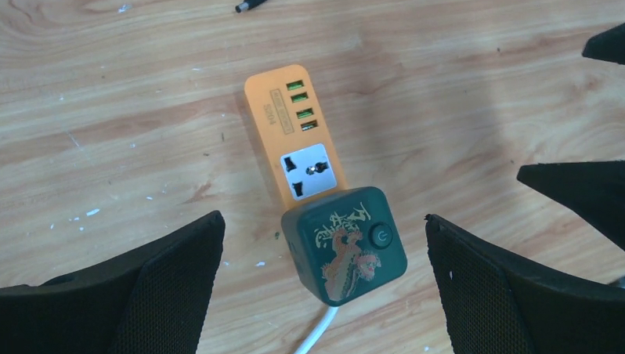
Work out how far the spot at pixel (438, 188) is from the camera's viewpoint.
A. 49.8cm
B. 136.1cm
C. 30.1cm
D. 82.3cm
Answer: C
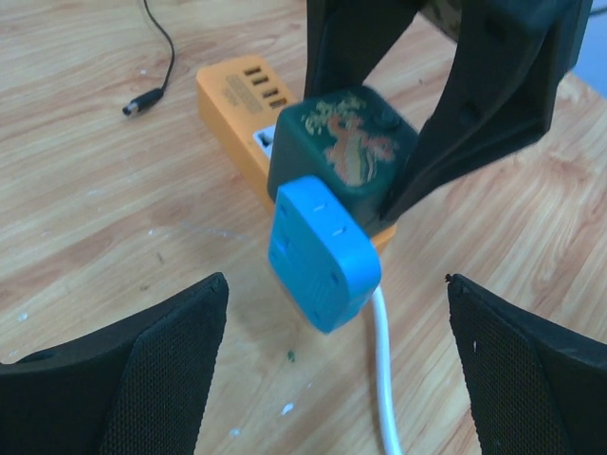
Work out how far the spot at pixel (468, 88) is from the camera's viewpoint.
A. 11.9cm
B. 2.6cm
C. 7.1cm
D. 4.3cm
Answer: A
